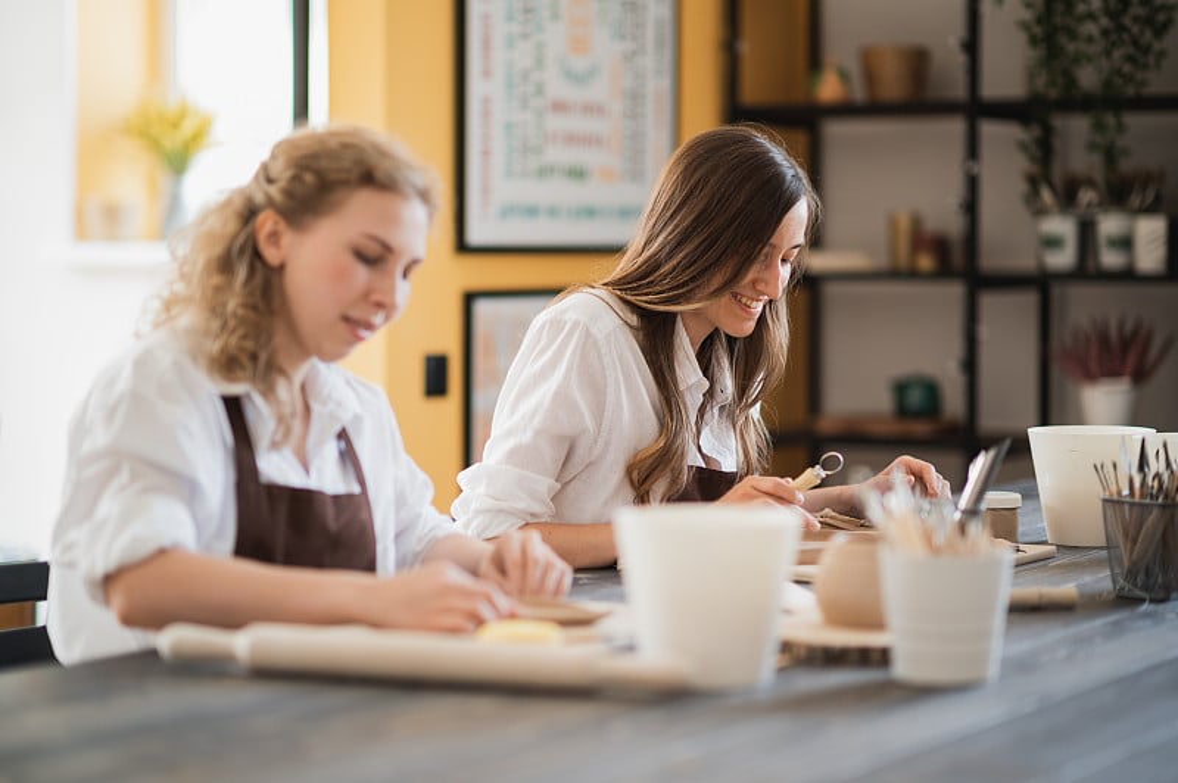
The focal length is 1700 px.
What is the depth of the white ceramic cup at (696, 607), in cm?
133.1
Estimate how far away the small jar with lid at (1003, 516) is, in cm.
232.8
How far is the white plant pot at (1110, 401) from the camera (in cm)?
465.6
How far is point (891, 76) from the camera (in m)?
5.020
